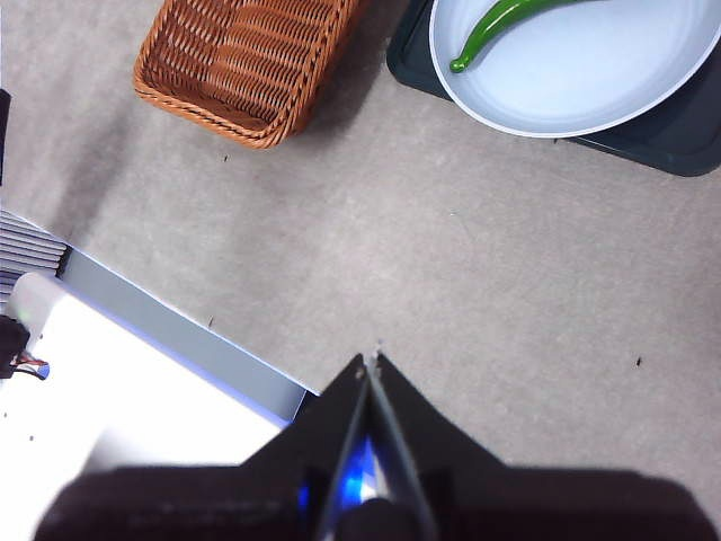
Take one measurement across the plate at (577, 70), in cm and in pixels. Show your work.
Real size ≈ 17.5 cm
Edges: (435, 68), (697, 68)
Size in pixels = 697 − 435 = 262 px
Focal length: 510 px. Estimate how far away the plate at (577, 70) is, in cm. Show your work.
Depth = focal length × real size / size in pixels = 510 × 17.5 / 262 = 34.1 cm
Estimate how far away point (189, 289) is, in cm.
48.4
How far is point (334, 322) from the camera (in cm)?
42.1
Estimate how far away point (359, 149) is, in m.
0.439
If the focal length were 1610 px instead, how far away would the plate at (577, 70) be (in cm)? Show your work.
Depth = focal length × real size / size in pixels = 1610 × 17.5 / 262 = 107.5 cm
